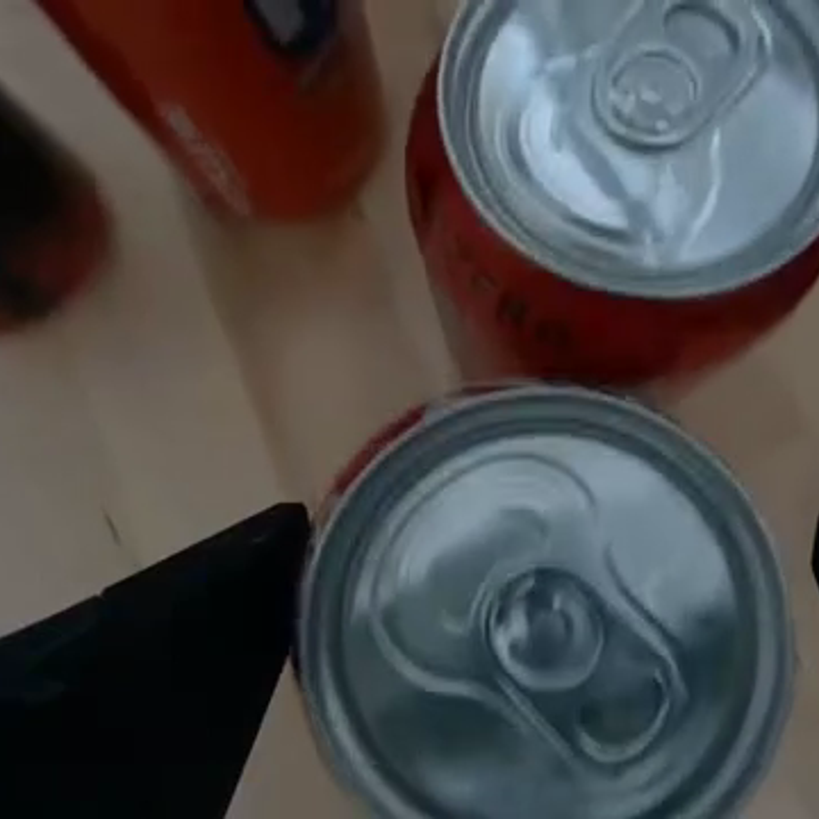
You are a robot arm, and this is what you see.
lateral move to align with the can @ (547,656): 5 millimeters to the left
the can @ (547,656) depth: 82 millimeters
